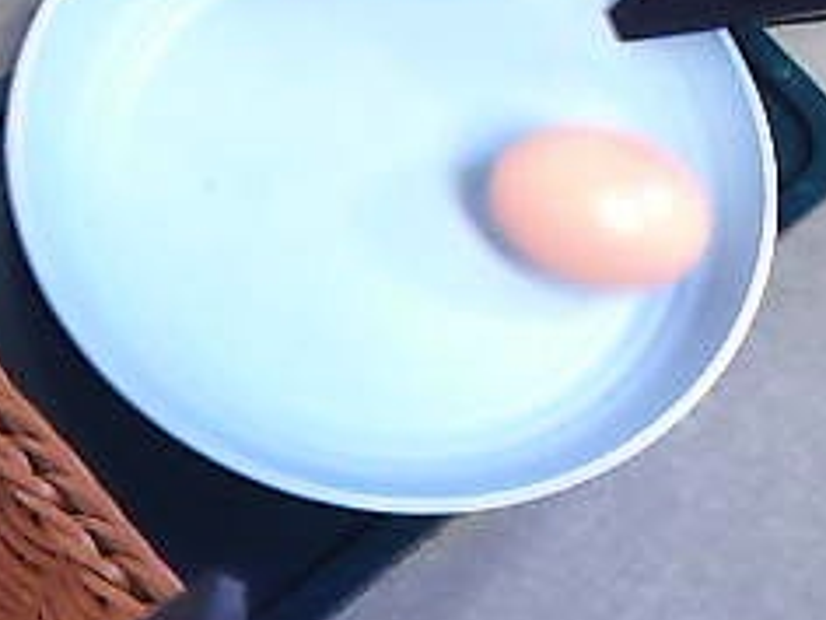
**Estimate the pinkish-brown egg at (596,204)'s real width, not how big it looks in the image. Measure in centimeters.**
I'd say 6.3 cm.

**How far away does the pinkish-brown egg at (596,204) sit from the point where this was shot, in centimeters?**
The camera is 43.3 cm from the pinkish-brown egg at (596,204).

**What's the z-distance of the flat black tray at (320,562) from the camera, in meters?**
0.391 m, roughly.

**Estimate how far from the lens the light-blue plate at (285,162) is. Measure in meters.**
About 0.439 m.

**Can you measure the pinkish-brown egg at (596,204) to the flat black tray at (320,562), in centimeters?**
Close to 11.9 cm.

